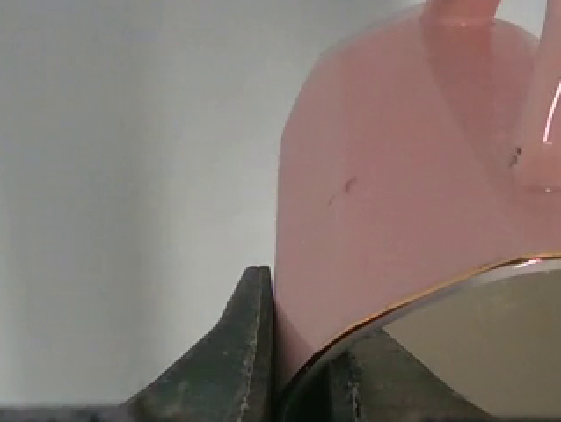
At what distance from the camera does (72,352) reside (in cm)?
30.5

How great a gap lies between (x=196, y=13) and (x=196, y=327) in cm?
13.3

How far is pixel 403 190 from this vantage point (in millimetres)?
108

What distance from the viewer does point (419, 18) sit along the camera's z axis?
0.148 m

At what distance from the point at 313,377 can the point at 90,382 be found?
244 millimetres

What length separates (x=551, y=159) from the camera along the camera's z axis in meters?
0.098

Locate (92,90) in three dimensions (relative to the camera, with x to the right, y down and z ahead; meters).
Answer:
(-0.076, -0.049, 0.280)

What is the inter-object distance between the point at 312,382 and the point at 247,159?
0.207 m

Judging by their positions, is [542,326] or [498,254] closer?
[498,254]

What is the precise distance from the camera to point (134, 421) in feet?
0.115

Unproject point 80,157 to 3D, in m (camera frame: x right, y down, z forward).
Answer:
(-0.082, -0.022, 0.286)

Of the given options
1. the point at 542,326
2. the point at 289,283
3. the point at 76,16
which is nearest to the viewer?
the point at 289,283

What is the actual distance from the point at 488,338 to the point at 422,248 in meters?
0.066

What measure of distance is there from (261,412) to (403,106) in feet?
0.227

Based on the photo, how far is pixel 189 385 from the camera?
0.084 meters

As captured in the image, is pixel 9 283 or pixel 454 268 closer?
pixel 454 268

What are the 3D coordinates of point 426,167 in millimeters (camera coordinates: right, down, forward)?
(23, -7, 110)

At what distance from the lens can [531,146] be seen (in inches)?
3.85

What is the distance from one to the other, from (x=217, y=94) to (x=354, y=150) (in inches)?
6.59

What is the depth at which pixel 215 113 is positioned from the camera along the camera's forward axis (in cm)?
28.3

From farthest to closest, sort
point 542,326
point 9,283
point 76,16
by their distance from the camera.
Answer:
1. point 9,283
2. point 76,16
3. point 542,326

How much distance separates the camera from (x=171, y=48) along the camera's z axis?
10.92 inches

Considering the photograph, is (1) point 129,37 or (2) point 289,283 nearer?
(2) point 289,283
